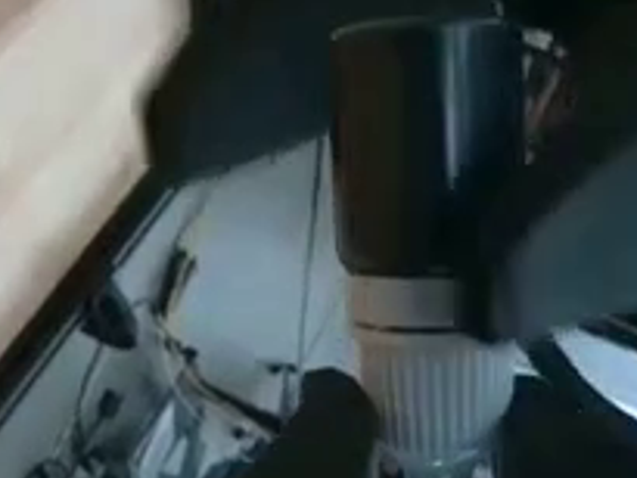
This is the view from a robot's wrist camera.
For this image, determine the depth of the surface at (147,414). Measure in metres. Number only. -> 3.311
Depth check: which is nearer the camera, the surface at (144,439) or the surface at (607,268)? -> surface at (607,268)
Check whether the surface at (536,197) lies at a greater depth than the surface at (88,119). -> no
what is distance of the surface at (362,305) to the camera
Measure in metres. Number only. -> 0.095
